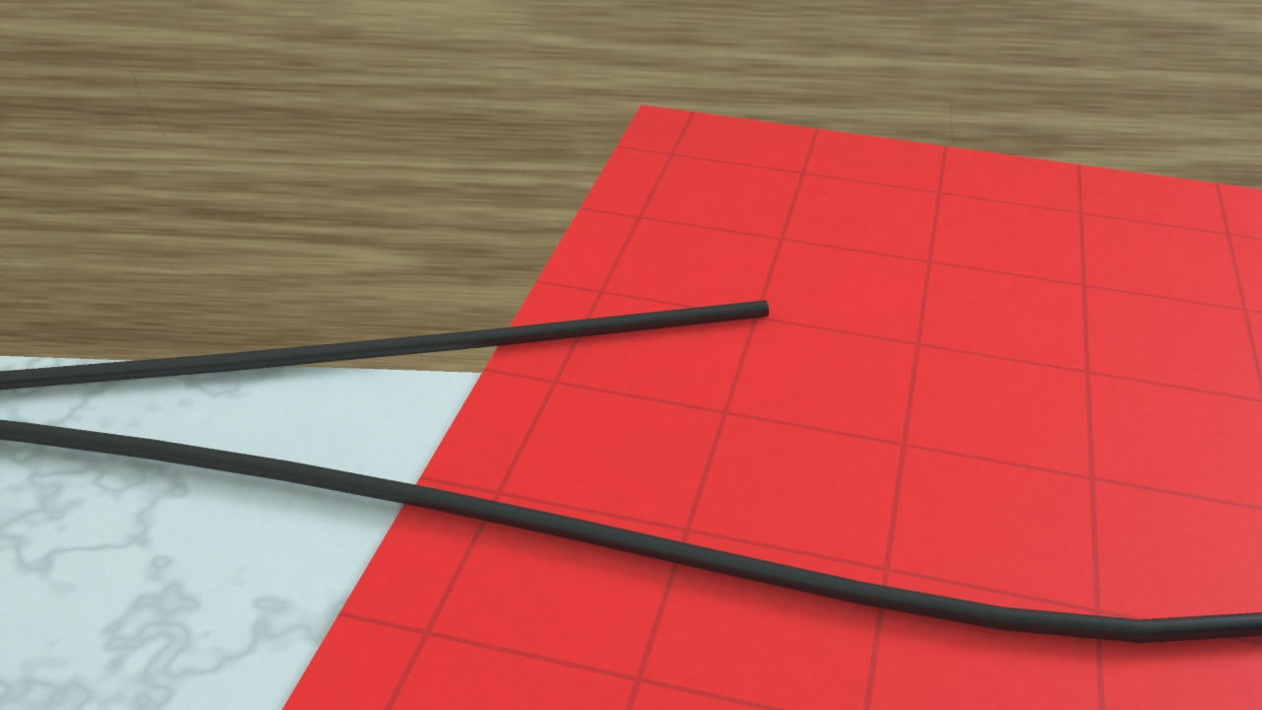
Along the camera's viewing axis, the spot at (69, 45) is 23.1 inches out.
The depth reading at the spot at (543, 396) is 9.0 inches.
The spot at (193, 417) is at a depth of 8.8 inches.
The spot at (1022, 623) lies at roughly 7.3 inches from the camera.
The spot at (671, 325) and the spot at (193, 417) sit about 3.4 inches from each other.
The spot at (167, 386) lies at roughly 9.1 inches from the camera.
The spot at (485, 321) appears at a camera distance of 26.3 inches.
